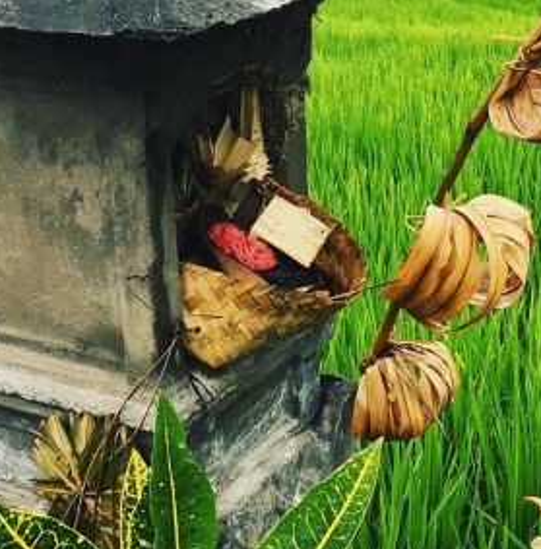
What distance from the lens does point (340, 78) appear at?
4.95 metres

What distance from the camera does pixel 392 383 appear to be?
804 mm

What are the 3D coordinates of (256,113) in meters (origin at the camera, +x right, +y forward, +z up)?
(-0.02, 1.59, 0.22)

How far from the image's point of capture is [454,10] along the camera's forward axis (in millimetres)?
8226

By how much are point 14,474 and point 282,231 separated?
520 mm

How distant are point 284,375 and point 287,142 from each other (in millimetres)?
337

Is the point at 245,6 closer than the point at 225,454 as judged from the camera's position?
Yes

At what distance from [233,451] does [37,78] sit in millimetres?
589

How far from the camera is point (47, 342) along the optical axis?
4.99 ft

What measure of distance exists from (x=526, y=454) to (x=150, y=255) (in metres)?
0.90

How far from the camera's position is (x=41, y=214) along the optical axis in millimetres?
1441

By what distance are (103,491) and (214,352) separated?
0.70 ft

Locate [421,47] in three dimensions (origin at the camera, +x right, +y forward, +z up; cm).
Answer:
(80, 597, 120)

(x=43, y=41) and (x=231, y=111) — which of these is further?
(x=231, y=111)

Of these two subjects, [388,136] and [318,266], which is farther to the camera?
[388,136]

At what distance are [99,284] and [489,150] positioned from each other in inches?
93.9

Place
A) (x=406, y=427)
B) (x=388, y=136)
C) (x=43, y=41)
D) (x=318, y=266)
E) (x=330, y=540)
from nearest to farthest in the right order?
(x=406, y=427) → (x=330, y=540) → (x=43, y=41) → (x=318, y=266) → (x=388, y=136)

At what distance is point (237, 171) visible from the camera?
155 centimetres

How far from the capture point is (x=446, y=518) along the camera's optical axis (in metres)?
1.90

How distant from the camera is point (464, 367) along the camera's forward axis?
223 centimetres

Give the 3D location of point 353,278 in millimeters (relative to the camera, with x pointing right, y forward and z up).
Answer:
(107, 1467, -4)

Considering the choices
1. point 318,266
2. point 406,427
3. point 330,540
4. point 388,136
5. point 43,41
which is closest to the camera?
point 406,427

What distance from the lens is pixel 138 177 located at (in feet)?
4.40
